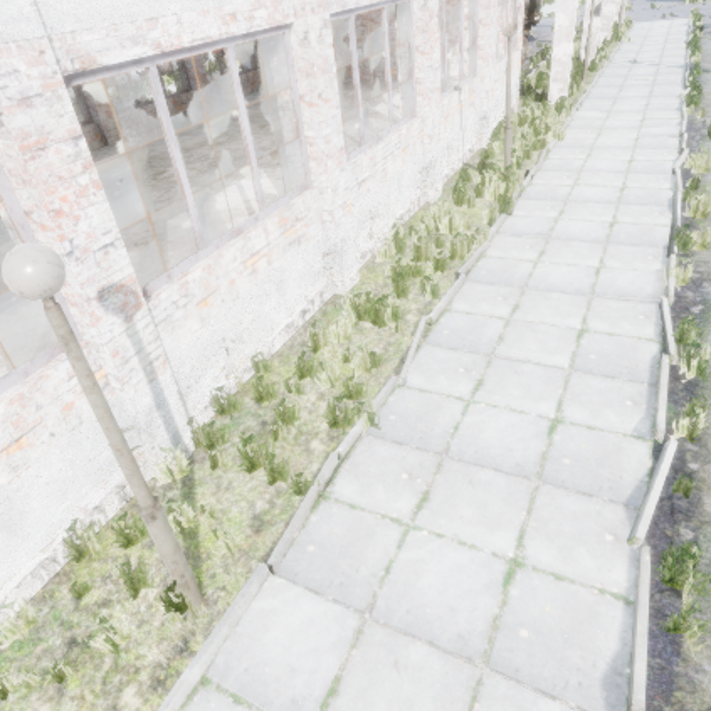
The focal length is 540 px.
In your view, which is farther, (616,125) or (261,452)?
(616,125)

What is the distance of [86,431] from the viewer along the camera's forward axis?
5.28 m

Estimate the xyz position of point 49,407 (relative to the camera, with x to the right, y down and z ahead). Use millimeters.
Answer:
(-2826, 478, 4868)

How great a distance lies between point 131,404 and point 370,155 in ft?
21.0

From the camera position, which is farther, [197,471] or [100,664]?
[197,471]

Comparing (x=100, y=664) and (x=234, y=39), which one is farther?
(x=234, y=39)

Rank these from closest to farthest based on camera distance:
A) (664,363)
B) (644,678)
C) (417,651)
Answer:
(644,678), (417,651), (664,363)

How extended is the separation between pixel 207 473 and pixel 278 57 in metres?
5.69

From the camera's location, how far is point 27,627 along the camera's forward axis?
4.79 m

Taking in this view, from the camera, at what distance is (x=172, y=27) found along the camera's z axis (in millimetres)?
5316

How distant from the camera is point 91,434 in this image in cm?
534

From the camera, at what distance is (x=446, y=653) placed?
4.32 m

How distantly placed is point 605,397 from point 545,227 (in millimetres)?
5044

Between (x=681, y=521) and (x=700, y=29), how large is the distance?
3239cm

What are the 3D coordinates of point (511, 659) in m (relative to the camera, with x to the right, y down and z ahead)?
(1.20, 2.35, 4.24)

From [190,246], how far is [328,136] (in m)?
2.84

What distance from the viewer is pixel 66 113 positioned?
14.1ft

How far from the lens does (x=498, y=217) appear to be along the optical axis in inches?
447

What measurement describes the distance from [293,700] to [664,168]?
13337mm

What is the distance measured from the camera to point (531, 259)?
9.64 meters

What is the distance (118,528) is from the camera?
5239 mm

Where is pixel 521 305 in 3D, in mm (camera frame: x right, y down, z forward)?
(2568, -789, 8437)

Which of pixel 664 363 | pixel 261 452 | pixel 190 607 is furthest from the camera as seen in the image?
pixel 664 363
